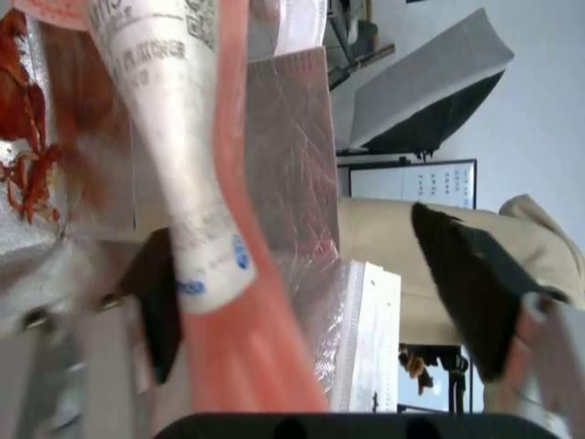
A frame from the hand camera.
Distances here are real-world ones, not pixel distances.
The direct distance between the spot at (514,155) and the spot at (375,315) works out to 2.82 meters.
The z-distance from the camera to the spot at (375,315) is 0.19 meters.
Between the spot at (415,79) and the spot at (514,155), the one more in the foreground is the spot at (415,79).
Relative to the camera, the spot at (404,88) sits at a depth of 1.45 meters.
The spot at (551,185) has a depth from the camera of 2.33 meters.
